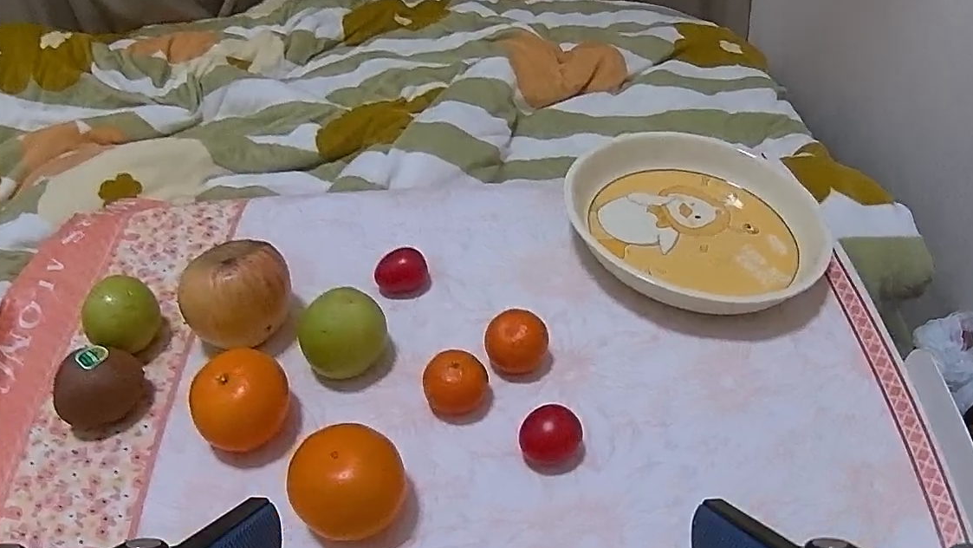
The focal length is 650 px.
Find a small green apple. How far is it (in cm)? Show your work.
Pixel: (344, 324)
Opposite edges: (323, 293), (362, 372)
Size in the image = √((362 − 323)² + (372 − 293)²) = 88 px
Real size ≈ 5.1 cm
Distance from the camera = focal length × real size / size in the image = 650 × 5.1 / 88 = 37.7 cm
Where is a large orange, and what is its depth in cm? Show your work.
Pixel: (344, 481)
Opposite edges: (287, 482), (405, 482)
Size in the image = 405 − 287 = 118 px
Real size ≈ 5.7 cm
Distance from the camera = focal length × real size / size in the image = 650 × 5.7 / 118 = 31.4 cm
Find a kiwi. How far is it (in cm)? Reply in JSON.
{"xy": [99, 383], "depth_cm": 34.2}
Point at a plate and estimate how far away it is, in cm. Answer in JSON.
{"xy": [696, 223], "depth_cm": 46.8}
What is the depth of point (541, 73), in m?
0.968
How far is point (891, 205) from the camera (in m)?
0.634
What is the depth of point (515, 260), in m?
0.450
